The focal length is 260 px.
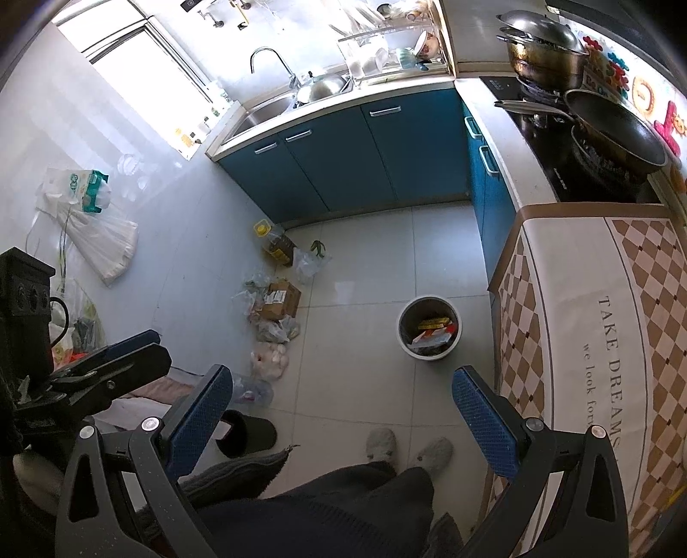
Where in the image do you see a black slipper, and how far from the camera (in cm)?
(245,434), 107.3 cm

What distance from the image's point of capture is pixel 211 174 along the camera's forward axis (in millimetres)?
1146

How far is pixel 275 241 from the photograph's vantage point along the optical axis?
147.7 centimetres

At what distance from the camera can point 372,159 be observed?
3.741ft

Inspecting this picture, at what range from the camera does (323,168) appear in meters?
1.22

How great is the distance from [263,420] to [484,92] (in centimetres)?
167.2

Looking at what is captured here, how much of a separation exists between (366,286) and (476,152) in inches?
32.96

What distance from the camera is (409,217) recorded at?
56.31 inches

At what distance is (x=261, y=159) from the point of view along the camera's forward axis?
1.16 meters

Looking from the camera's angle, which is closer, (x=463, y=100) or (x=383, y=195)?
(x=463, y=100)

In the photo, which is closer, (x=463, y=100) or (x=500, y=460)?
(x=500, y=460)

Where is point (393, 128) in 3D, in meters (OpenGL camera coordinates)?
(0.208, 0.687, -0.962)

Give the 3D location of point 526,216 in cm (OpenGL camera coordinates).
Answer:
(35.1, 14.4, -41.1)

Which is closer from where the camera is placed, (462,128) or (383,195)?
(462,128)

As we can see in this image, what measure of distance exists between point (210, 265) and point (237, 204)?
1.318ft

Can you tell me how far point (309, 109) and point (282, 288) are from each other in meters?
0.91

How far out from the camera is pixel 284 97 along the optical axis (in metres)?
1.20

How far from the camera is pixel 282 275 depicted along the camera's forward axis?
159.8 centimetres
